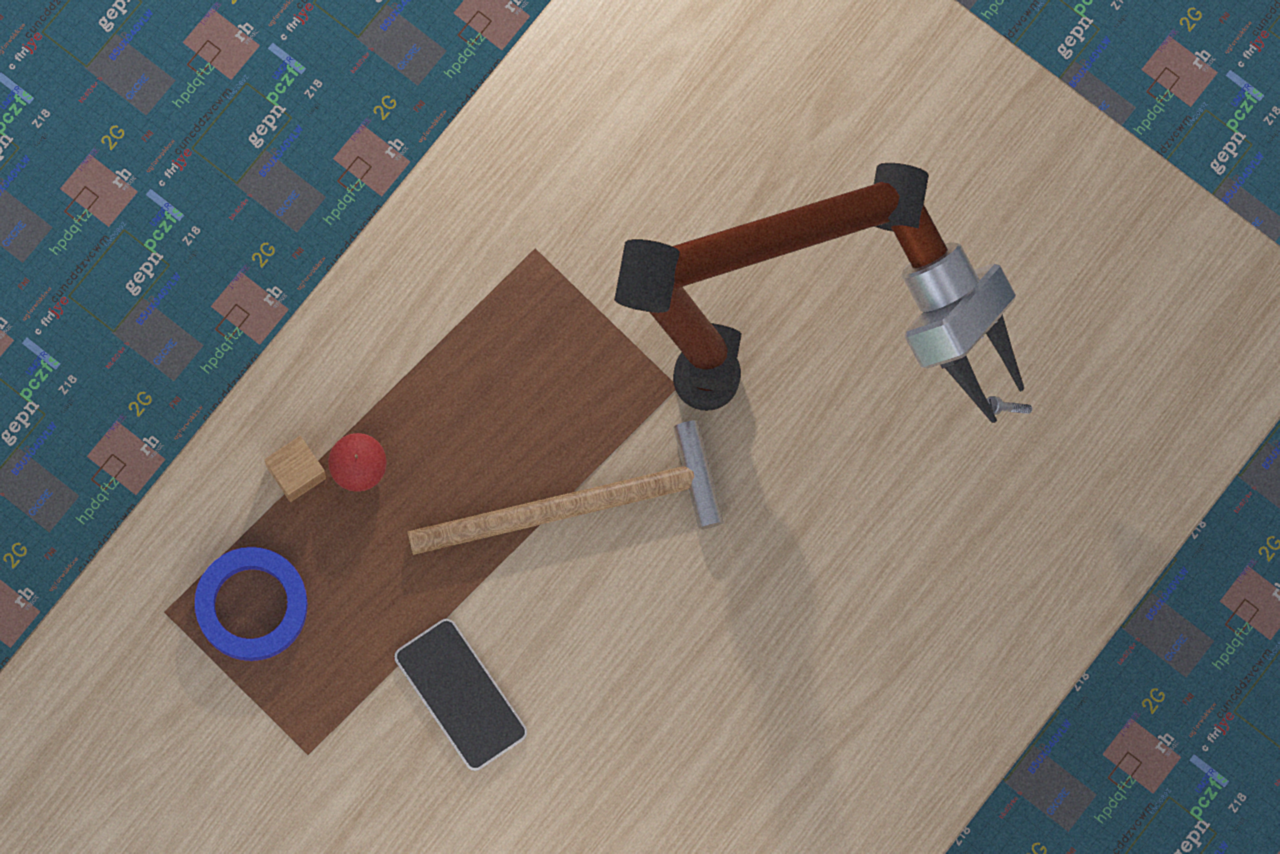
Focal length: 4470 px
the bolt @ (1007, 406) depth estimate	4.51 m
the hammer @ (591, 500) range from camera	4.60 m
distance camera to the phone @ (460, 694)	4.58 m
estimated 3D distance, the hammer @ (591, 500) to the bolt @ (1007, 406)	0.44 m
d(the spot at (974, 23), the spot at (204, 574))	1.00 m
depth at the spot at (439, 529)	4.59 m
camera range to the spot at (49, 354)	5.32 m
